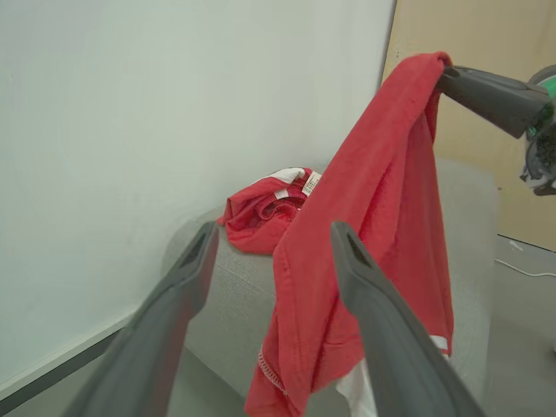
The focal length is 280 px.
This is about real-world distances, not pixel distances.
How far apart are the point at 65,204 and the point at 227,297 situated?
1.119ft

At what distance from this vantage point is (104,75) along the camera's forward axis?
480mm

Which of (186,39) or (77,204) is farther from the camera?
(186,39)

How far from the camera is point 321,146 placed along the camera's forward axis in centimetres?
120.4

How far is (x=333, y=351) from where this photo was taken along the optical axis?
0.611ft

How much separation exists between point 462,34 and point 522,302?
1.046 meters

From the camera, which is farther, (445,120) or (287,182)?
(445,120)

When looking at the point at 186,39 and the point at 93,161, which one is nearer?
the point at 93,161

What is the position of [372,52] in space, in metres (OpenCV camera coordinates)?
(0.437, -0.718, 1.301)

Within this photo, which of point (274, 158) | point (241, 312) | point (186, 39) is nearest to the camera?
point (241, 312)

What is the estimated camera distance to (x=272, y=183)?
0.467 metres

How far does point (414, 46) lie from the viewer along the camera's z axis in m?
1.217

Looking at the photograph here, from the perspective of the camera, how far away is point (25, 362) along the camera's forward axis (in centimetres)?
49.4

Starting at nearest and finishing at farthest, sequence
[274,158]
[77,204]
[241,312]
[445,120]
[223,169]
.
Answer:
1. [241,312]
2. [77,204]
3. [223,169]
4. [274,158]
5. [445,120]

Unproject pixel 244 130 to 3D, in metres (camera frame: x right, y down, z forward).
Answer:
(-0.093, -0.220, 0.799)

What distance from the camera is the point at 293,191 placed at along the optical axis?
1.581 feet

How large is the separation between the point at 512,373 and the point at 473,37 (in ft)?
3.918

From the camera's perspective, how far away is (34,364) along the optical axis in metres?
0.508

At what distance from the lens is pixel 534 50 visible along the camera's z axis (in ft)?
3.312

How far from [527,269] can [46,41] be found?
1613mm

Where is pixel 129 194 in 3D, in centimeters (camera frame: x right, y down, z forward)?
(-31.3, -2.9, 58.4)

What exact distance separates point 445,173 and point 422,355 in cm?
101.9

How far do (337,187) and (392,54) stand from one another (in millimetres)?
1379
